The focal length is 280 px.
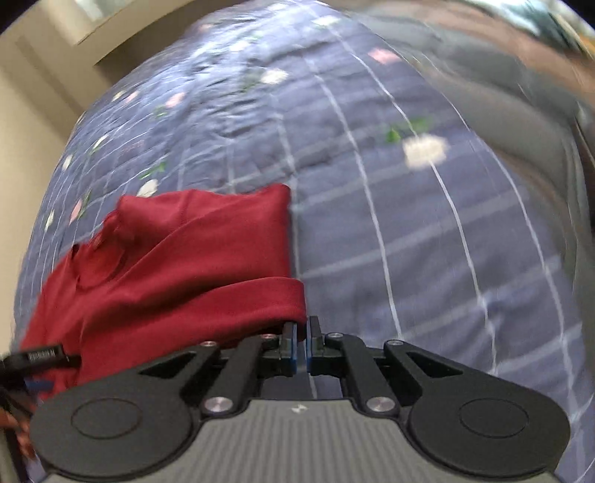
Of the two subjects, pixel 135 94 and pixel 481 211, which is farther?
pixel 135 94

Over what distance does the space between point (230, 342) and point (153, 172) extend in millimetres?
322

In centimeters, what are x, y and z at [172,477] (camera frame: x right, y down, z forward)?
(-2.2, 3.8, 3.2)

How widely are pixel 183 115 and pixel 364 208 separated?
1.245 feet

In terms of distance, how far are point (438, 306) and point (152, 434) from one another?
19.3cm

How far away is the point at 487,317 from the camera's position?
168mm

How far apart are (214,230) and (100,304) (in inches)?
5.05

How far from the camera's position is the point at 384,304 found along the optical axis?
197mm

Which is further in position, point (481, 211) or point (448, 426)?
point (481, 211)

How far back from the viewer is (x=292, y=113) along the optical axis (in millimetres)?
309

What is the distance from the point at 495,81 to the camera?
306 millimetres

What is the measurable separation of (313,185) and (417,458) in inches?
9.57

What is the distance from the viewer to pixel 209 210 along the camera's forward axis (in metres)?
0.253

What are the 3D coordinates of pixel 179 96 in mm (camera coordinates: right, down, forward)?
(-256, -340, 465)

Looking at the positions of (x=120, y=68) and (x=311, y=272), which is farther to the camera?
(x=120, y=68)

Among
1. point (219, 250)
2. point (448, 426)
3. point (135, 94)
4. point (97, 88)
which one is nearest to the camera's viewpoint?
point (448, 426)

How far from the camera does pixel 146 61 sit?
0.752 metres

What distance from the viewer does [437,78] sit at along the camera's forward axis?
334 mm

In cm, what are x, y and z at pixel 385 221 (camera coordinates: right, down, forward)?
(6.9, -3.1, 22.2)

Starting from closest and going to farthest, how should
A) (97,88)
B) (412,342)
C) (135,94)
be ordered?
(412,342), (135,94), (97,88)

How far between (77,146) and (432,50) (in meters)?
0.975

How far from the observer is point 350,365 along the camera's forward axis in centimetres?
7.5

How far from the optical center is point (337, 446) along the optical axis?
44 millimetres
